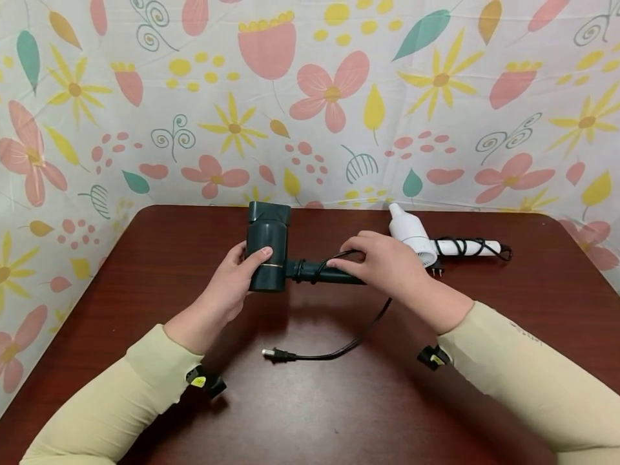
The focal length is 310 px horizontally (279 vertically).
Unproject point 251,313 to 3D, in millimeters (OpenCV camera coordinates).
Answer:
(-109, 166, 558)

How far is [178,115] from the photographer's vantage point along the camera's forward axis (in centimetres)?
57.5

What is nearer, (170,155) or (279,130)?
(279,130)

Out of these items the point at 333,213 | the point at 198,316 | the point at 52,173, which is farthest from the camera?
the point at 333,213

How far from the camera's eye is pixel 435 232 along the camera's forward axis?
0.779m

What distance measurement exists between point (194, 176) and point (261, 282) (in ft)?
1.282

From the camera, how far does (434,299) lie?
0.368 m

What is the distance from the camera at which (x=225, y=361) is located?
487 millimetres

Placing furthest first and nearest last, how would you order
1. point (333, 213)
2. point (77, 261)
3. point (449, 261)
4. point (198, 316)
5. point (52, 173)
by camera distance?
point (333, 213)
point (449, 261)
point (77, 261)
point (52, 173)
point (198, 316)

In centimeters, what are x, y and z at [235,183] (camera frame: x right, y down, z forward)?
(-17.4, -12.7, 70.6)

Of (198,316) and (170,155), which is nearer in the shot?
(198,316)

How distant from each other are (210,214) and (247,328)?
472mm

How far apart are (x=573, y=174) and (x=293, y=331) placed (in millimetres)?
681

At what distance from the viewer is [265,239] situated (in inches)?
18.28

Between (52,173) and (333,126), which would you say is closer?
(52,173)

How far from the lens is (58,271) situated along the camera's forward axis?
46.4cm

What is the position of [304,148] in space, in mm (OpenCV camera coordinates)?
(-13, -191, 627)

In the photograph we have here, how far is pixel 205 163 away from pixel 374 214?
42.5 centimetres

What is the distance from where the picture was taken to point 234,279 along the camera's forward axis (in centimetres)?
41.1

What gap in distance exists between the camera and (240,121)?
0.571 meters

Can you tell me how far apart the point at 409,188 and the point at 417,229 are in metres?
0.128

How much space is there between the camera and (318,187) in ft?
2.338

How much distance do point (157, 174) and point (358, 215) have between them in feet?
1.639
